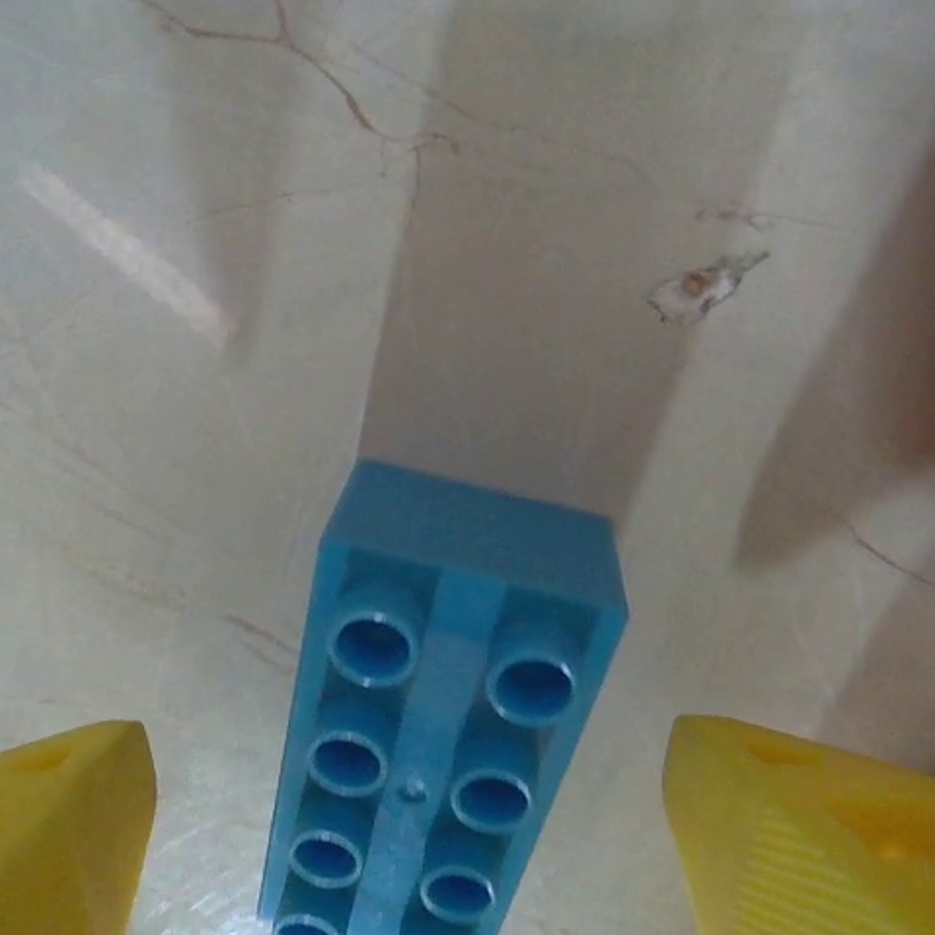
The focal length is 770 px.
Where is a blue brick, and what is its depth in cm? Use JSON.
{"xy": [470, 612], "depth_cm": 7.8}
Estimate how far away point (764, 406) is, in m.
0.083
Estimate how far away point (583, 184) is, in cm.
7.6
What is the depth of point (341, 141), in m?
0.078
